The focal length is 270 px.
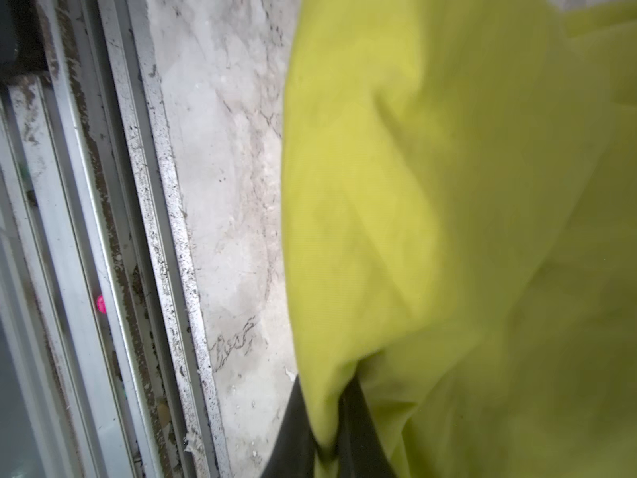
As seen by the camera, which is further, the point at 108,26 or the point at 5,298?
the point at 5,298

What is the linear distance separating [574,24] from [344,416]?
5.76 inches

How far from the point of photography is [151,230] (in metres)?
0.152

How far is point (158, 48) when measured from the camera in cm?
13.0

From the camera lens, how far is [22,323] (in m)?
0.179

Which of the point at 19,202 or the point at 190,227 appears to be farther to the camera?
the point at 19,202

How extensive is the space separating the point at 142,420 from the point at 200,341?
0.074 metres

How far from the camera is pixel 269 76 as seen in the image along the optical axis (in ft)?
0.399

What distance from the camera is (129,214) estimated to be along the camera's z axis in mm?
157

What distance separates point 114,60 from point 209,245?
101 mm

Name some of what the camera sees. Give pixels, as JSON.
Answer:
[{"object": "long pants", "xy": [472, 207]}]

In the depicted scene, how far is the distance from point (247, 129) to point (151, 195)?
0.067 metres

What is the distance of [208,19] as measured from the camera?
12.3 centimetres

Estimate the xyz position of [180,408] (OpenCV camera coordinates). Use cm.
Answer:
(-9.4, 10.7, 18.1)

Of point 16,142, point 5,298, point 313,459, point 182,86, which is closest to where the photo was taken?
point 313,459

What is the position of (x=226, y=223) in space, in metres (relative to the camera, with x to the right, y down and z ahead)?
(-0.047, -0.008, 0.138)

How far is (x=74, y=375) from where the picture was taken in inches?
7.12

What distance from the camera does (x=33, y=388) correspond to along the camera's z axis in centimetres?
18.4
